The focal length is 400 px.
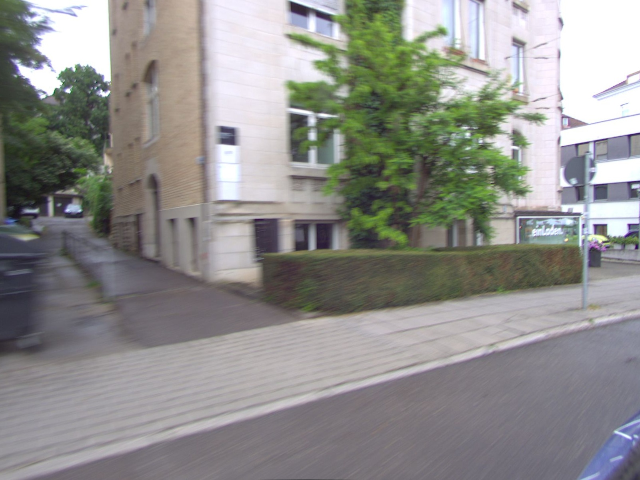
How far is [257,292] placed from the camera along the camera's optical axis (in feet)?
26.9

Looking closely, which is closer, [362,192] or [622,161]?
[362,192]

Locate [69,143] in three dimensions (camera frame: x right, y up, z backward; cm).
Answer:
(-1893, 705, -2937)

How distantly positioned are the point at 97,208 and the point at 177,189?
22.1 metres

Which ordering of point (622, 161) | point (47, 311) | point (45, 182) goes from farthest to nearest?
1. point (622, 161)
2. point (45, 182)
3. point (47, 311)

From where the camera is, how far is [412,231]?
1050 centimetres

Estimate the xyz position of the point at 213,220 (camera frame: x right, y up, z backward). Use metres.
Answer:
(-2.58, 0.46, -9.49)

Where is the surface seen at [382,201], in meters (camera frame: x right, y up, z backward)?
(1.88, 1.12, -12.01)

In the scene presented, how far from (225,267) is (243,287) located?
93cm

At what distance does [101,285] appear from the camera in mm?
9718

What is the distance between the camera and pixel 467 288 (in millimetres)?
8876

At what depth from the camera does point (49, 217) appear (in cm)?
4138

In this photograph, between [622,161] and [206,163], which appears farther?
[622,161]

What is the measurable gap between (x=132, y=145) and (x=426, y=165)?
12541mm

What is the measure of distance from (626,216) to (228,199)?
3349cm

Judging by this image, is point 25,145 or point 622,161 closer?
point 25,145

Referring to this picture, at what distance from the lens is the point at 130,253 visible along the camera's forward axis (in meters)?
17.6

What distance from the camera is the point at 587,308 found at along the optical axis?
7.71 m

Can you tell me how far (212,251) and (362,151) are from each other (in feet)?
14.1

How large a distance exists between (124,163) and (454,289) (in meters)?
16.3

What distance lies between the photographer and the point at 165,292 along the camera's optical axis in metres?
8.87

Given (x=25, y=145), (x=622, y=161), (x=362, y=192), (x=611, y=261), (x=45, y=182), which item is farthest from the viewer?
(x=622, y=161)

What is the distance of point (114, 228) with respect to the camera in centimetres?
2092
